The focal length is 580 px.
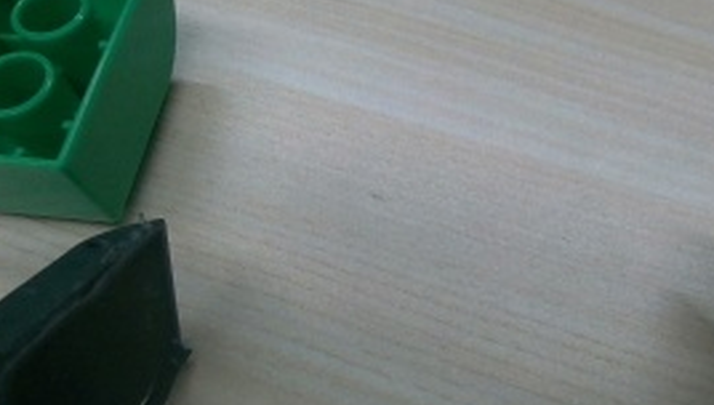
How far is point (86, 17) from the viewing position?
106 mm

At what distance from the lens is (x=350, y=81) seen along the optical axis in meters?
0.12

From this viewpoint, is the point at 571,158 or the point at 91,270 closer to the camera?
the point at 91,270

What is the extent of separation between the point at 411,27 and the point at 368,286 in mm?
61

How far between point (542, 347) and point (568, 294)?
0.43 inches

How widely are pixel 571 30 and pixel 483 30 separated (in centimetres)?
2.0

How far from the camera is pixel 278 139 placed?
11.8cm

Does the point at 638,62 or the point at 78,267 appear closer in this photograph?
the point at 78,267

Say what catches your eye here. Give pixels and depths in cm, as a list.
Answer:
- green brick (38, 83): 10.5 cm

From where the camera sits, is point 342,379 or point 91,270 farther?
point 342,379

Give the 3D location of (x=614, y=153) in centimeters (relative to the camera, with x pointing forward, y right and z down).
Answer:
(11.1, 5.1, -1.0)

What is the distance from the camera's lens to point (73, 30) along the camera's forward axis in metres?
0.10

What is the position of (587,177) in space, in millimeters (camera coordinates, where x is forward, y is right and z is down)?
(109, 45, -5)

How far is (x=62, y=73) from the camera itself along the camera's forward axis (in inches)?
3.99

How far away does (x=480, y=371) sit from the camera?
0.09m

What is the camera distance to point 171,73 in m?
0.13

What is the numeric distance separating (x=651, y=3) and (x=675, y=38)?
0.01 meters

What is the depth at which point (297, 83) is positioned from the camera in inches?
4.89
